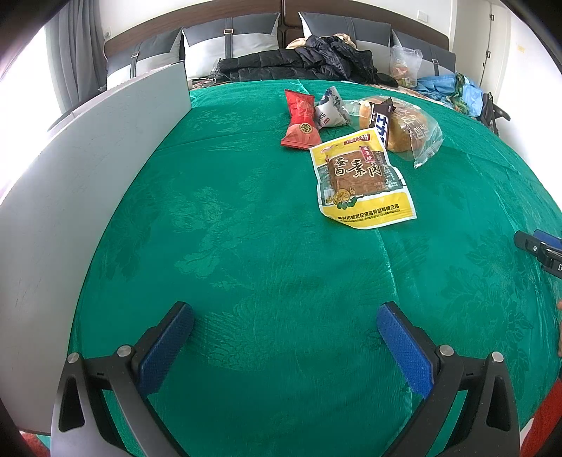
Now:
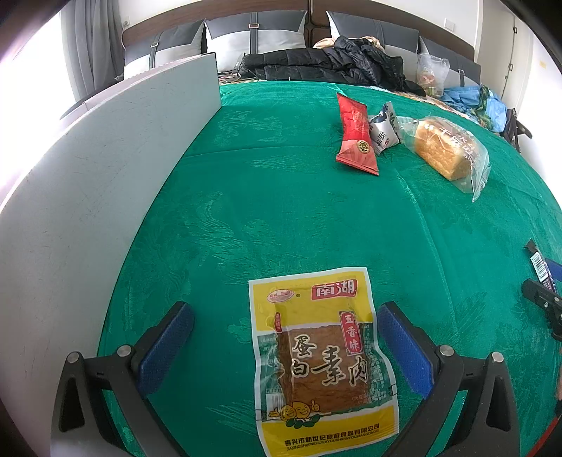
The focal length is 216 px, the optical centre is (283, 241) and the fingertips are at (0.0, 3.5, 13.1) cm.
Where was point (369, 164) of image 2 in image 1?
[313, 142]
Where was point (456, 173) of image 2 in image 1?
[400, 144]
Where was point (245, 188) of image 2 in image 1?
[200, 166]
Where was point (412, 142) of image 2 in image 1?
[357, 122]
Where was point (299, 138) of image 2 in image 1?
[252, 126]
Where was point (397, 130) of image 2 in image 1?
[344, 113]
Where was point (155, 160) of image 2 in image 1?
[131, 153]
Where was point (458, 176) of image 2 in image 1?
[405, 148]
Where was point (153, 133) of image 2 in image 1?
[129, 131]
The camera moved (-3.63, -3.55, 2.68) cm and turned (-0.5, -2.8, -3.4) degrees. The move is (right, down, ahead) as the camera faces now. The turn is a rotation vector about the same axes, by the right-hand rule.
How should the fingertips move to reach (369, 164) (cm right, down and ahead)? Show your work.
Match in image 1: (313, 142)
Lens distortion: too large to triangulate
Depth by eye: about 17.2 cm
Right of the camera: about 7.6 cm
Down from the camera: about -6.8 cm
From the fingertips = (right, down, depth) - fingertips = (7.6, -6.8, 17.2) - (0.0, 3.5, 13.1) = (7.6, -10.3, 4.1) cm
Is that point where the fingertips would close? no
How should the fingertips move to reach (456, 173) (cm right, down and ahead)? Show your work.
Match in image 1: (400, 144)
Lens distortion: too large to triangulate
Depth by eye: about 16.7 cm
Right of the camera: about 18.5 cm
Down from the camera: about -7.3 cm
From the fingertips = (right, down, depth) - fingertips = (18.5, -7.3, 16.7) - (0.0, 3.5, 13.1) = (18.5, -10.8, 3.6) cm
Is that point where the fingertips would close? no
